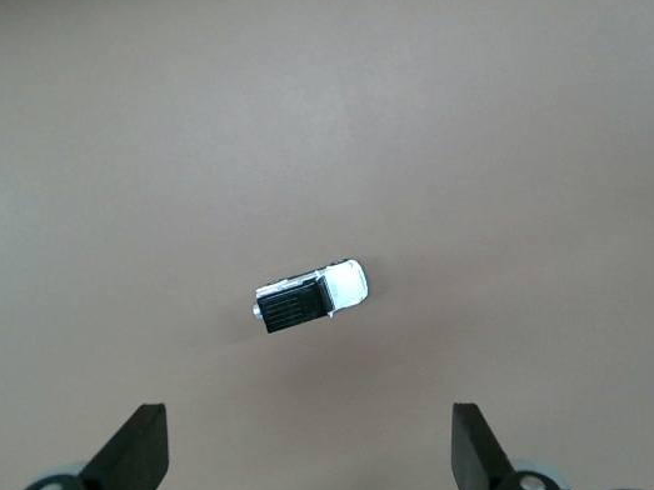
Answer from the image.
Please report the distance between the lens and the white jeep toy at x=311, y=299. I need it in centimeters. around 53.5 cm
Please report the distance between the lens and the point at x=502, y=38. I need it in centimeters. around 53.7 cm
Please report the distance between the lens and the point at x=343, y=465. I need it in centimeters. around 61.3 cm
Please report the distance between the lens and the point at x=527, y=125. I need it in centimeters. around 55.0 cm
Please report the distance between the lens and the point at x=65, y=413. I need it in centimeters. around 61.2 cm
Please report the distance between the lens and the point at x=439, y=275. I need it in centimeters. around 57.7 cm
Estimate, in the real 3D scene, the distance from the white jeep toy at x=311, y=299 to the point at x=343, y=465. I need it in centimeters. around 23.3 cm
